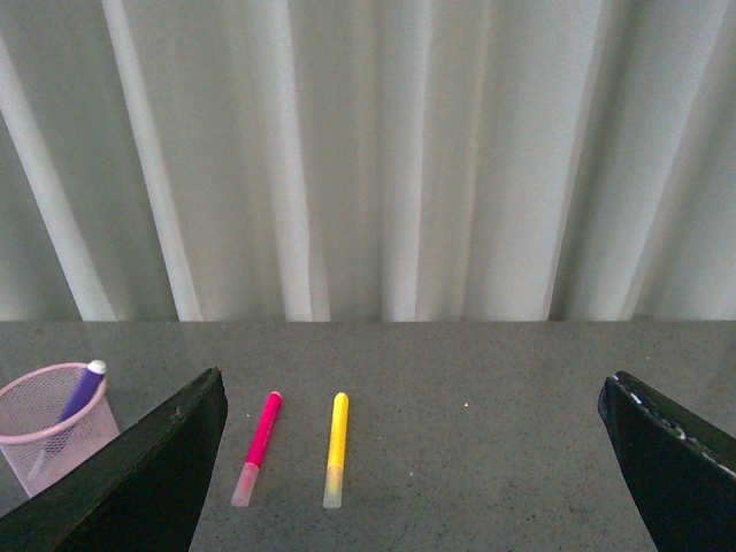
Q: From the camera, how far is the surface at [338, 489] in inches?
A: 16.0 inches
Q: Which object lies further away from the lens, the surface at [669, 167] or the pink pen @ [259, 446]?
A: the surface at [669, 167]
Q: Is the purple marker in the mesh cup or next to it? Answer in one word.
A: In
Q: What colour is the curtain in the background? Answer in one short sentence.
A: The curtain is light grey.
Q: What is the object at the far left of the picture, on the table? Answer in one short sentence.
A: It is a mesh pen cup.
